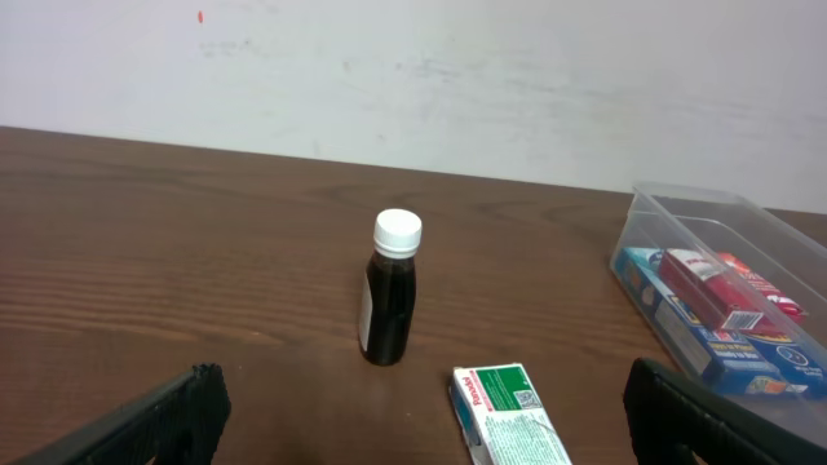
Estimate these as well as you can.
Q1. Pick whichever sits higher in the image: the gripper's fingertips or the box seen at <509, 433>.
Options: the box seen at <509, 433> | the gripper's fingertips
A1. the gripper's fingertips

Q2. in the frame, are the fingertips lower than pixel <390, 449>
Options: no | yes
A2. no

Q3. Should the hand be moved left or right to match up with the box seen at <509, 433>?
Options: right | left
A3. right

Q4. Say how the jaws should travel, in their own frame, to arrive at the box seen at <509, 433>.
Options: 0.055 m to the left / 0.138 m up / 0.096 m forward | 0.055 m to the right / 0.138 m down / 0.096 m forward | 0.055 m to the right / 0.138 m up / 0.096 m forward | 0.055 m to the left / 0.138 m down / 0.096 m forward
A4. 0.055 m to the right / 0.138 m down / 0.096 m forward

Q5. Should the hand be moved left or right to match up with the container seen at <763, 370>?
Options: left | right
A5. right

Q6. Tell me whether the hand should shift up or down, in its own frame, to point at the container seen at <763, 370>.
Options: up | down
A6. down

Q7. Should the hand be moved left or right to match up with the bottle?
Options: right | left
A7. left

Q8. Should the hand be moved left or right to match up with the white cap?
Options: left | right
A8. left

